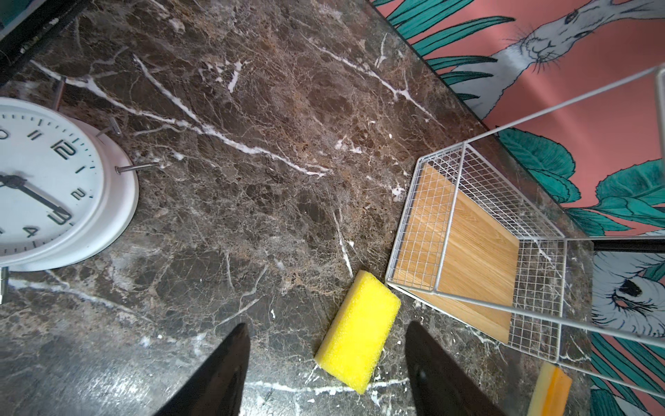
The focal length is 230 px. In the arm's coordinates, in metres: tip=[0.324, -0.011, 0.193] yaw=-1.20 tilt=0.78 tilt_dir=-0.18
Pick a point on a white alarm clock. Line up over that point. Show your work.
White alarm clock: pixel (54, 187)
Going straight down, the gripper lands at: (245, 279)
Gap right in the image ≈ -0.141 m
Gap up in the image ≈ 0.072 m
Image right, in the arm's axes = (cos(yaw), sin(yaw)) = (cos(-1.20), sin(-1.20)) = (0.362, -0.932)
Image up, in the arm's axes = (-sin(yaw), cos(yaw)) = (0.932, 0.362)
Move = gap right × image right + gap up × image up = -0.141 × (0.362, -0.932) + 0.072 × (0.932, 0.362) = (0.016, 0.157) m
New position = tip + move = (0.324, -0.011) + (0.016, 0.157) = (0.340, 0.146) m
Length of the move = √(0.016² + 0.157²) = 0.158 m
Lined up before moving (within 0.02 m)? 0.158 ≥ 0.02, so no
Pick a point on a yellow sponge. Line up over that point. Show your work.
Yellow sponge: pixel (357, 331)
Going straight down, the gripper lands at: (245, 279)
Gap right in the image ≈ 0.132 m
Gap up in the image ≈ -0.063 m
Image right, in the arm's axes = (cos(yaw), sin(yaw)) = (cos(-1.20), sin(-1.20)) = (0.362, -0.932)
Image up, in the arm's axes = (-sin(yaw), cos(yaw)) = (0.932, 0.362)
Move = gap right × image right + gap up × image up = 0.132 × (0.362, -0.932) + (-0.063) × (0.932, 0.362) = (-0.011, -0.146) m
New position = tip + move = (0.324, -0.011) + (-0.011, -0.146) = (0.313, -0.157) m
Length of the move = √((-0.011)² + (-0.146)²) = 0.146 m
Lined up before moving (within 0.02 m)? 0.146 ≥ 0.02, so no
